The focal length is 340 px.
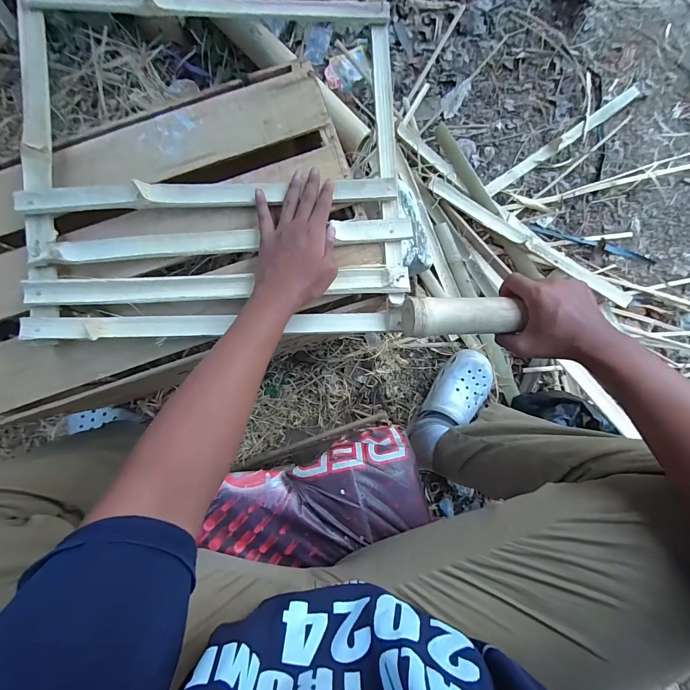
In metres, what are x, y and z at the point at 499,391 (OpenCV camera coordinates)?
(0.340, 0.102, 0.759)

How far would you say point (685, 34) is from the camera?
81.4cm

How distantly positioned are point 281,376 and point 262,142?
0.46m

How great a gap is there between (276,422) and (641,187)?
100.0 centimetres

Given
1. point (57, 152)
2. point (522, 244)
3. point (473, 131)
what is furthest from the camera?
point (473, 131)

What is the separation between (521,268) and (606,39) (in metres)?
0.61

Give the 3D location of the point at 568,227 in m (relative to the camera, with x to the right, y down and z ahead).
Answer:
(0.523, -0.277, 0.799)

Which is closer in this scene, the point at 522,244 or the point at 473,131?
the point at 522,244

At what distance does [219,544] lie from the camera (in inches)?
19.53

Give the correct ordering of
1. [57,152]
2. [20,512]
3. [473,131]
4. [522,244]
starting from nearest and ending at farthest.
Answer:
1. [20,512]
2. [57,152]
3. [522,244]
4. [473,131]

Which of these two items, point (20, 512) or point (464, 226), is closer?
point (20, 512)

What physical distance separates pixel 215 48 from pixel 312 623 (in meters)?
1.14

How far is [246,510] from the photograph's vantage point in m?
0.51

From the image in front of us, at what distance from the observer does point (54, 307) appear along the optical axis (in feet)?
1.42

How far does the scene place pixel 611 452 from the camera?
402mm

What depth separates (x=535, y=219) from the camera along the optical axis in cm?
79.9

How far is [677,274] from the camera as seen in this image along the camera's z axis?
76.9cm

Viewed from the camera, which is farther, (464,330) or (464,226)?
(464,226)

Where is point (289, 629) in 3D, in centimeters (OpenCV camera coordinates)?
(-4.9, 24.9, 30.2)

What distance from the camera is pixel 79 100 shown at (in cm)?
82.7

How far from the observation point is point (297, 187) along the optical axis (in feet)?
1.44

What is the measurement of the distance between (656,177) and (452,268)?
20.14 inches

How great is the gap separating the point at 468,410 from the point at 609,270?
470 mm
